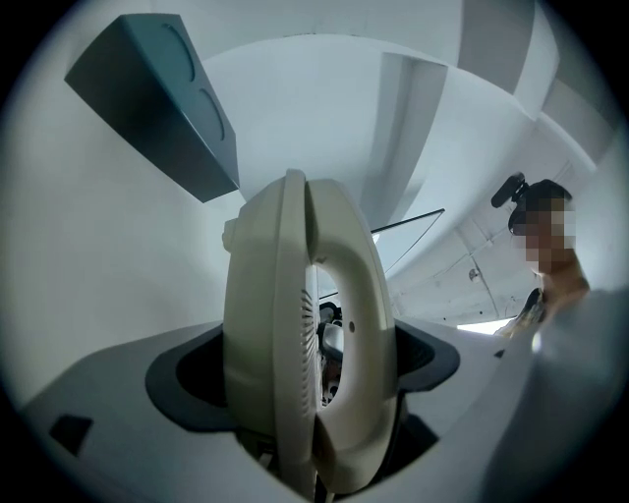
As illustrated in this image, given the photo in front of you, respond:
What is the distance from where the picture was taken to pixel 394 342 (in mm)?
67

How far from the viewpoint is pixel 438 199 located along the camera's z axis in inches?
33.06

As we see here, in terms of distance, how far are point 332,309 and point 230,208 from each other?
3.421ft

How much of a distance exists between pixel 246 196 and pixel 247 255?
67.7 centimetres

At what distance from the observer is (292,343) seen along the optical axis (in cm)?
5.6

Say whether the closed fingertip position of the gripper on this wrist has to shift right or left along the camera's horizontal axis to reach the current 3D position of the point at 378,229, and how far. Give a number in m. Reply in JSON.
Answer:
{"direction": "right", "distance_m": 0.297}

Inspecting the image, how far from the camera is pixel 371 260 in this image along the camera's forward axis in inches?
3.03

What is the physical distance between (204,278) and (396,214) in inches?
37.86

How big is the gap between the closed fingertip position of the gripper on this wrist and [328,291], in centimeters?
140.1

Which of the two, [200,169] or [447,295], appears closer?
[200,169]

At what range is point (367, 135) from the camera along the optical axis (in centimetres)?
51.4

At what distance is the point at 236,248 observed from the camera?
7.4 cm

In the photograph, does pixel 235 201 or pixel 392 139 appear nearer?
pixel 235 201

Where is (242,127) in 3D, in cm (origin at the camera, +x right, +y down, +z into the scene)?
(-23.7, -40.0, 37.9)

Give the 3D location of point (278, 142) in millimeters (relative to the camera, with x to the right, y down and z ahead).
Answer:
(-131, -387, 469)

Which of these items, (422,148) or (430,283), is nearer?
(422,148)

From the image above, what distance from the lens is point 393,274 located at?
3.295 metres

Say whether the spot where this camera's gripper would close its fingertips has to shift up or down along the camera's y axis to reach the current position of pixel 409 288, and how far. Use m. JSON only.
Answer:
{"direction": "down", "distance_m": 0.898}

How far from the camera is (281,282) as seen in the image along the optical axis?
65 mm

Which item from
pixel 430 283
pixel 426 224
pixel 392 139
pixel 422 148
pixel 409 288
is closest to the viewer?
pixel 422 148

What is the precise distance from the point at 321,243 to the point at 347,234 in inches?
0.60

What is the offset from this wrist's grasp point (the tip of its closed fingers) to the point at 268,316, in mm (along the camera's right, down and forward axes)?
(-28, -23, -49)

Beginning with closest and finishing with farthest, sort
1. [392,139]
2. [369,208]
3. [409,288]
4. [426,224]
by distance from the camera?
[392,139] → [426,224] → [369,208] → [409,288]

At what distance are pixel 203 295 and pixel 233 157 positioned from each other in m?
0.212

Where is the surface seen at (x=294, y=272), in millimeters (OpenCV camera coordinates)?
(-9, 11, 67)

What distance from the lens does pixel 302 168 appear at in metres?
0.594

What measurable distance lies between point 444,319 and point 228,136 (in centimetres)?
384.1
